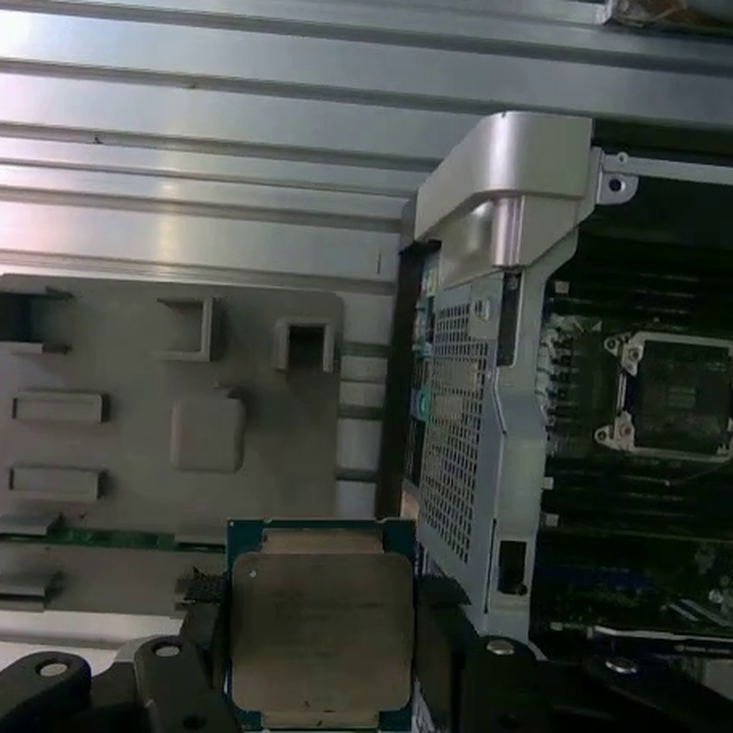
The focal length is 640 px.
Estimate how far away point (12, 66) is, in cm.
39.4
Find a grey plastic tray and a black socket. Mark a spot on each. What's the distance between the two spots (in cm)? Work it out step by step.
Grey plastic tray: pixel (159, 445), depth: about 39.2 cm
Black socket: pixel (677, 392), depth: about 38.4 cm
Offset across the image: about 31.9 cm
Depth offset = 39.2 - 38.4 = 0.8 cm
Distance = sqrt(offset across the image^2 + depth offset^2) = sqrt(31.9^2 + 0.8^2) = 31.9 cm
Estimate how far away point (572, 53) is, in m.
0.400
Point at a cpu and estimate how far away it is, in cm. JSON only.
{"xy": [322, 636], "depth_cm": 14.8}
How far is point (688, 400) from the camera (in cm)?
38.4
